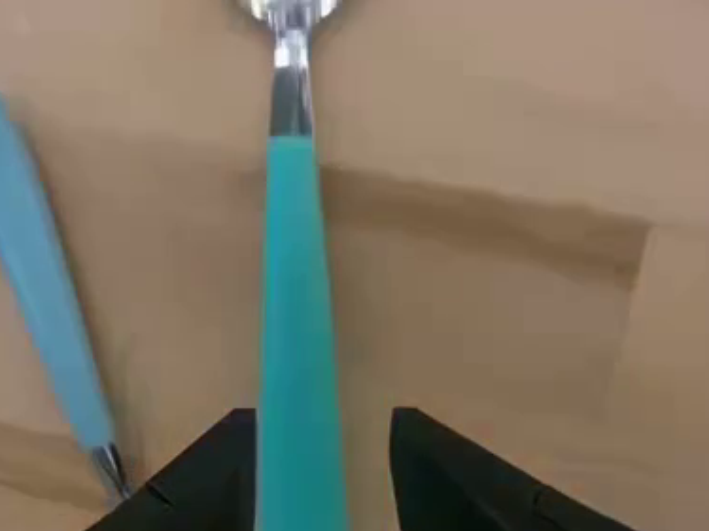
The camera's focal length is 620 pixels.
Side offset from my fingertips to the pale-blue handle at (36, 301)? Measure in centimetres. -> It's 6.8 cm left.
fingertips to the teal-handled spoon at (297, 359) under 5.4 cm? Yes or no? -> yes
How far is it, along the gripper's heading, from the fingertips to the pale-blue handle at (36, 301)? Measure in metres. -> It's 0.043 m.
